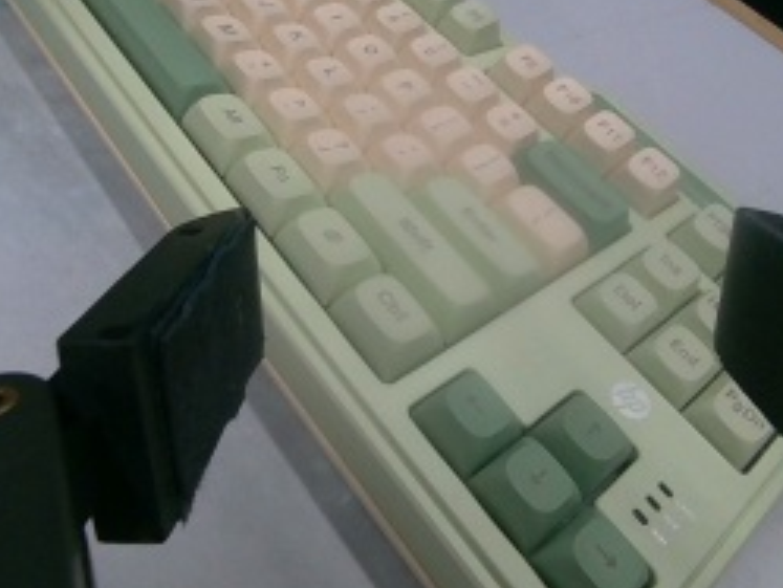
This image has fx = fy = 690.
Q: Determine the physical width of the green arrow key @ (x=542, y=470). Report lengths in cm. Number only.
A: 1.7
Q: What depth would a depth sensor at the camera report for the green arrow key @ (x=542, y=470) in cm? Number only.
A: 13.9
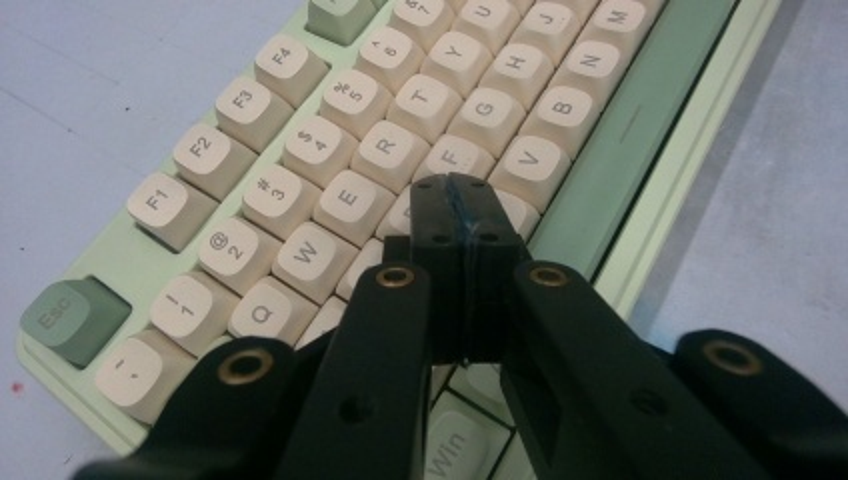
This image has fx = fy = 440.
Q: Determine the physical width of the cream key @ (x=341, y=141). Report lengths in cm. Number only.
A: 1.7
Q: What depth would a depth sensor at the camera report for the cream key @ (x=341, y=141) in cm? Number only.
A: 12.4
